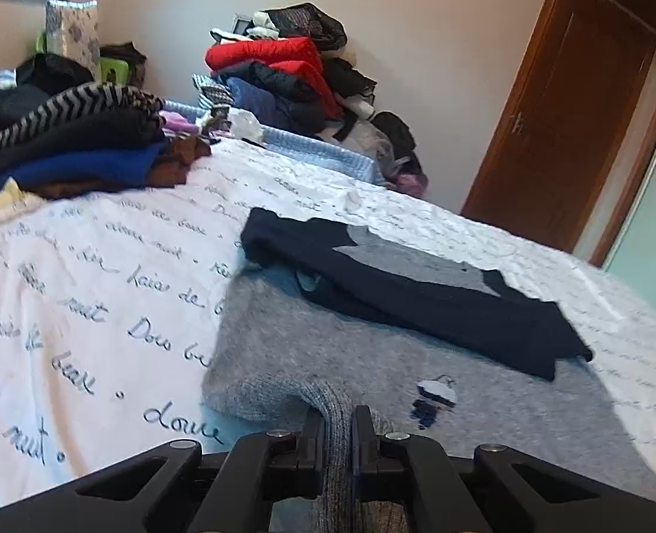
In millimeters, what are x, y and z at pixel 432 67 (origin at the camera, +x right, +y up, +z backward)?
(636, 1257, -2510)

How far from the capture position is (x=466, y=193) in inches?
110.73

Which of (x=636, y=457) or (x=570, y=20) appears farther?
(x=570, y=20)

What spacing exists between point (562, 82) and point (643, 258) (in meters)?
1.534

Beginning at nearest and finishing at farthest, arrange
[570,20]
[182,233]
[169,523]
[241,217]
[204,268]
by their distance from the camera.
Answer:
[169,523] → [204,268] → [182,233] → [241,217] → [570,20]

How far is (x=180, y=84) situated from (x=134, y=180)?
2.482 m

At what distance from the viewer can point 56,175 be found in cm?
48.3

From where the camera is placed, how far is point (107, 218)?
1.411ft

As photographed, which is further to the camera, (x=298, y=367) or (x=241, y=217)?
(x=241, y=217)

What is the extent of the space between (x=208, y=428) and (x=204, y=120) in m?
1.055

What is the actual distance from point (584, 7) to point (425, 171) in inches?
65.69

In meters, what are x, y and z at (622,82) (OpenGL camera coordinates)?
(2.011, 1.348, -2.370)

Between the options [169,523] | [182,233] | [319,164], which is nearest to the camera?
[169,523]

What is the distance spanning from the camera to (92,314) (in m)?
0.294

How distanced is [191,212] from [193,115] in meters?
0.843

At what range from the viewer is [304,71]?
189.7cm

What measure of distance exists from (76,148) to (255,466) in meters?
0.562

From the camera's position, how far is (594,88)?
241.6 cm

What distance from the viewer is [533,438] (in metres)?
0.311

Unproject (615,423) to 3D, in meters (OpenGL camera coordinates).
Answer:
(0.306, -0.159, -0.373)

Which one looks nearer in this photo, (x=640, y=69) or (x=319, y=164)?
(x=319, y=164)

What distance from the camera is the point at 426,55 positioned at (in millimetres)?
2488

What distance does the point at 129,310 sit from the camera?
1.032ft
